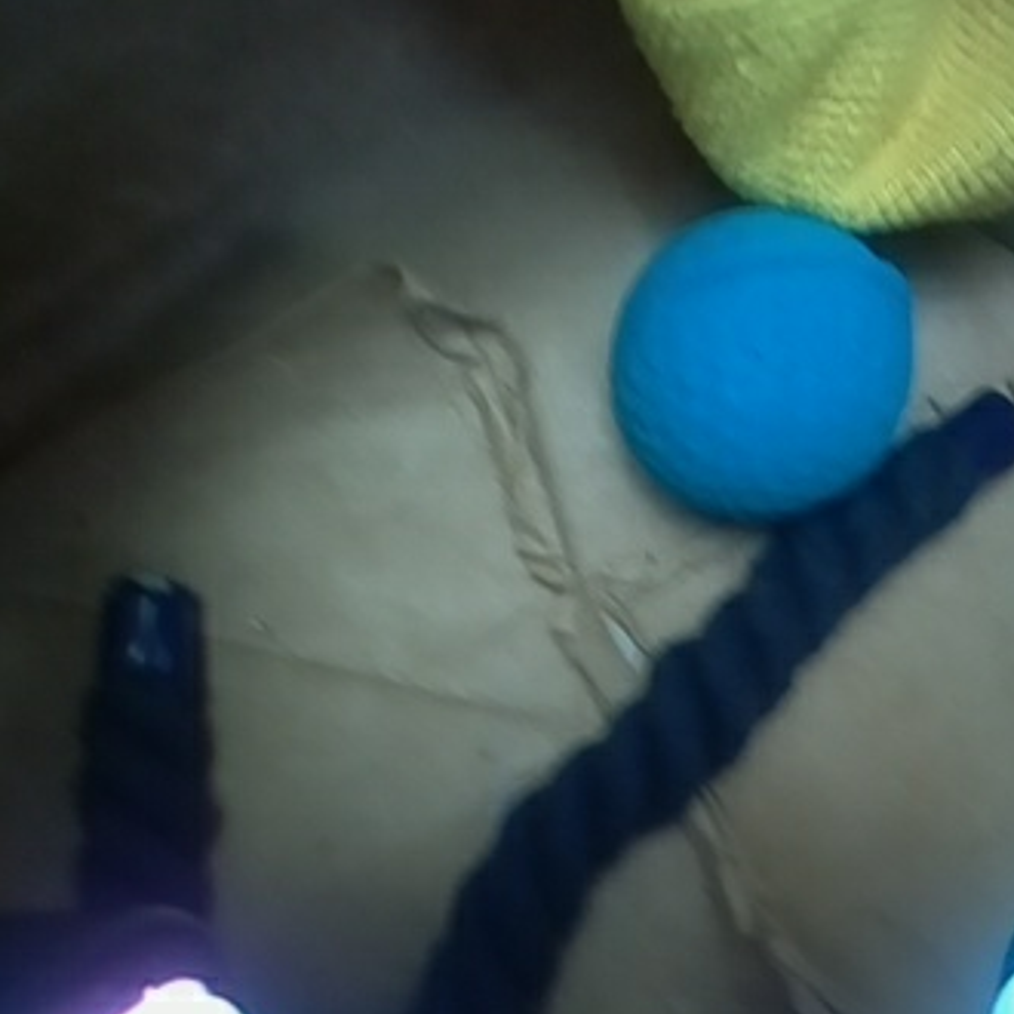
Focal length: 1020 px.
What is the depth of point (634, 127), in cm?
16.6
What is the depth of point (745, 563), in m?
0.169
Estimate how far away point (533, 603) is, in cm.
16.5
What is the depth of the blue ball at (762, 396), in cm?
13.8
